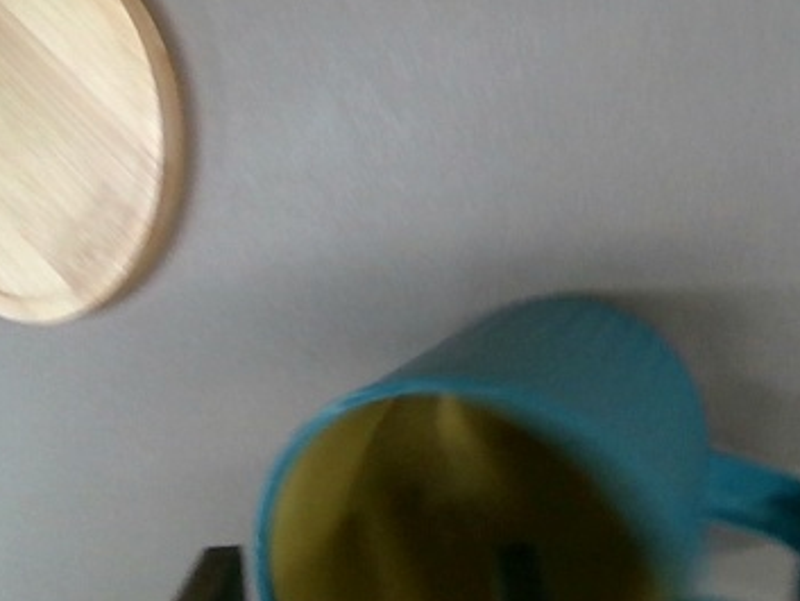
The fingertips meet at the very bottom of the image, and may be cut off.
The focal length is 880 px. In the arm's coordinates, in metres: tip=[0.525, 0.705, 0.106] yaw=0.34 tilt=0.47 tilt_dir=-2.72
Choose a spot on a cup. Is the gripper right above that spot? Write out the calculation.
Cup: pixel (443, 475)
Where the gripper would land: (524, 442)
Gap right in the image ≈ -0.019 m
Gap up in the image ≈ -0.008 m
Image right, in the arm's axes = (cos(yaw), sin(yaw)) = (cos(0.34), sin(0.34)) = (0.943, 0.333)
Image up, in the arm's axes = (-sin(yaw), cos(yaw)) = (-0.333, 0.943)
Move = gap right × image right + gap up × image up = -0.019 × (0.943, 0.333) + (-0.008) × (-0.333, 0.943) = (-0.015, -0.014) m
New position = tip + move = (0.525, 0.705) + (-0.015, -0.014) = (0.510, 0.691) m
Distance to move = √((-0.015)² + (-0.014)²) = 0.021 m
Lined up (within 0.02 m)? 0.021 ≥ 0.02, so no
